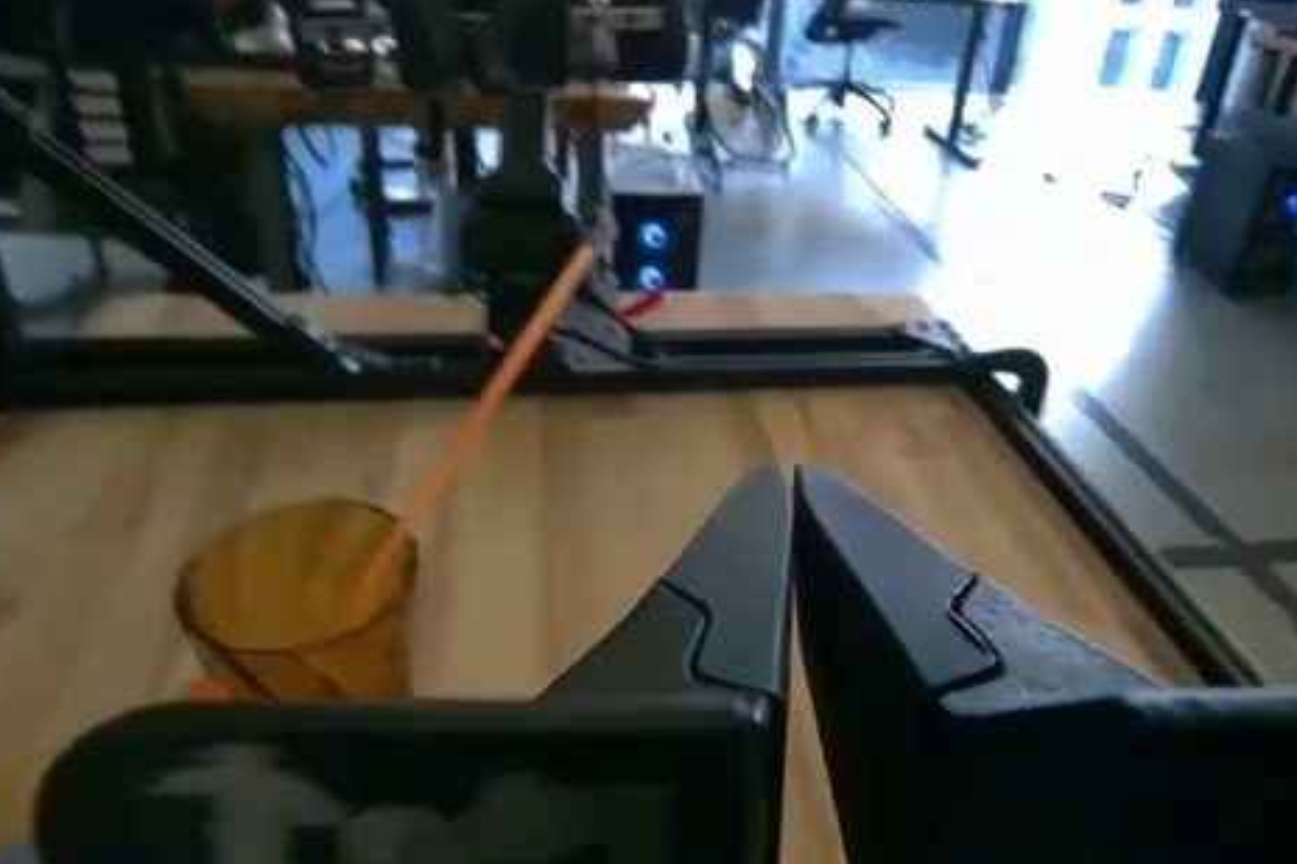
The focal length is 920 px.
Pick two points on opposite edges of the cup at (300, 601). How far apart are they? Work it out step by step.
Actual span ≈ 8.6 cm
Edges: (177, 601), (409, 601)
Span in pixels = 409 − 177 = 232 px
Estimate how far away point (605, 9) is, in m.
0.438
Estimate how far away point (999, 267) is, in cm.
320.8
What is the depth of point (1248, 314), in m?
3.004
